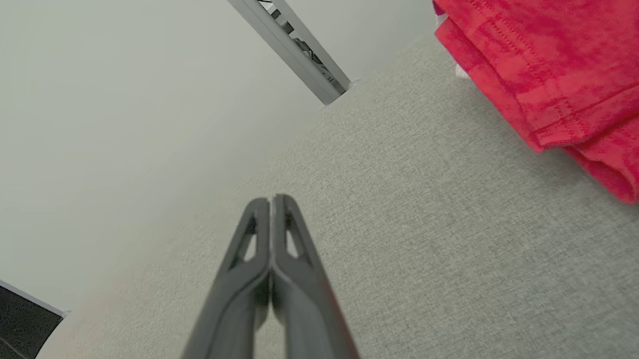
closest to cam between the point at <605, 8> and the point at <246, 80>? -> point at <605, 8>
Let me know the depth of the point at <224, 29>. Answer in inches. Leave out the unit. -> 26.6
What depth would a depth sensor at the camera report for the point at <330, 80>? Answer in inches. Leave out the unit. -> 30.1
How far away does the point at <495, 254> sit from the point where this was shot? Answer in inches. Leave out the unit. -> 8.3
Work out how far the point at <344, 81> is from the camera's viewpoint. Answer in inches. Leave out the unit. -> 29.8
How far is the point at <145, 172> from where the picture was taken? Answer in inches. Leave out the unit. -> 32.4
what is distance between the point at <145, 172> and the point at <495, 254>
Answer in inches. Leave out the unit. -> 30.5
